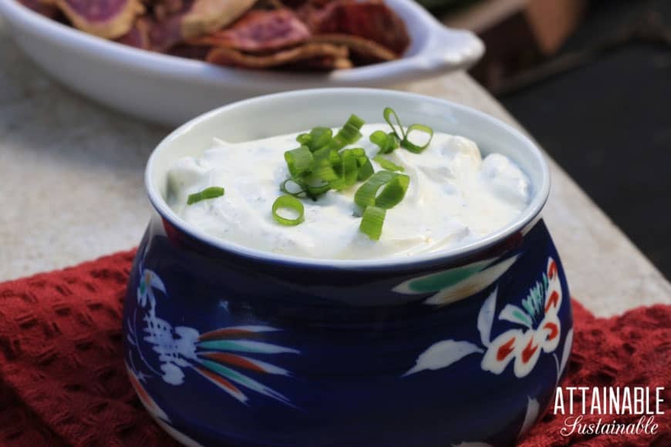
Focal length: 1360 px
The sweet potato chip at (276, 57) is how far from the camera in mm? Roughly is fine. -> 516
The green onion garnish at (386, 193) is how far from the camera in mm? Roughly is fine. -> 338
The sour cream dip at (335, 216) is how far from the camera in mm? Roughly is fine. -> 337
The white rim of bowl at (351, 263) is how far from the camera in mm? Roughly is fine. -> 304
The spot at (373, 342) is how far from the camera in mm? Roughly is fine. -> 313
The spot at (483, 166) is how far from the camera in mm? Roughly is fine. -> 366
